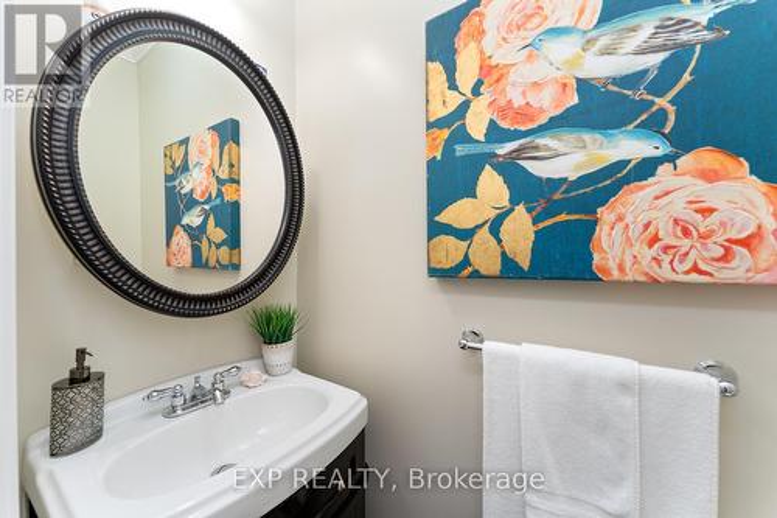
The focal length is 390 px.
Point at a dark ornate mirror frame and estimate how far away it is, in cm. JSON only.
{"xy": [69, 175], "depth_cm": 70.9}
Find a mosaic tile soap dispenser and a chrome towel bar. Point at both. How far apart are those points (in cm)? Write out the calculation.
Mosaic tile soap dispenser: at (76, 408), depth: about 70.2 cm
Chrome towel bar: at (704, 367), depth: about 65.8 cm
Offset in the image plane: about 108.6 cm
Depth offset = 70.2 - 65.8 = 4.4 cm
Distance = sqrt(offset in the image plane^2 + depth offset^2) = sqrt(108.6^2 + 4.4^2) = 108.7 cm
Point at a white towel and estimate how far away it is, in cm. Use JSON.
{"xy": [501, 428], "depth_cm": 76.5}
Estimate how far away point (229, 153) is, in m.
0.961
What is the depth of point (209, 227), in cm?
92.1
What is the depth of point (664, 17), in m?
0.657
